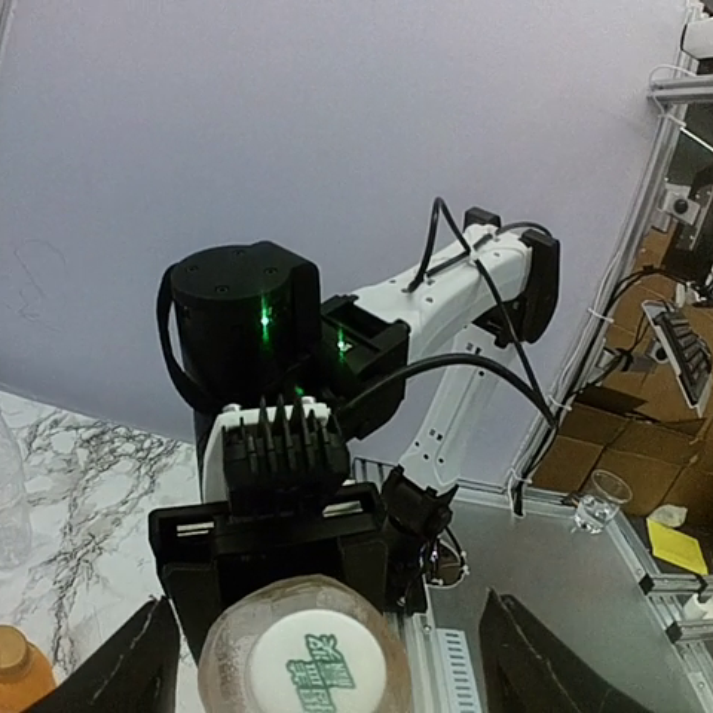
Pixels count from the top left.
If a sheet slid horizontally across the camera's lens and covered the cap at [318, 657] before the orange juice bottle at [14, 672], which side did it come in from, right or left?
right
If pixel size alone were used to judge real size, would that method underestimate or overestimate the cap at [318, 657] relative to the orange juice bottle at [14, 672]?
overestimate
